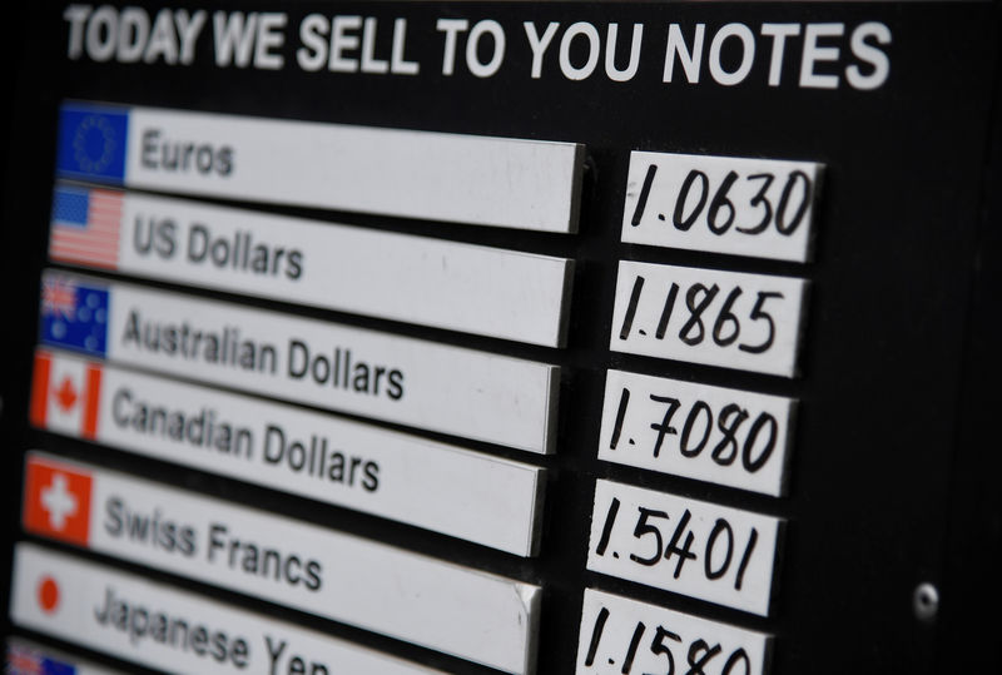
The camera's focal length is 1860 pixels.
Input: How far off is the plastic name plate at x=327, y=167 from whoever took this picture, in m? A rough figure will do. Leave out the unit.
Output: 0.79
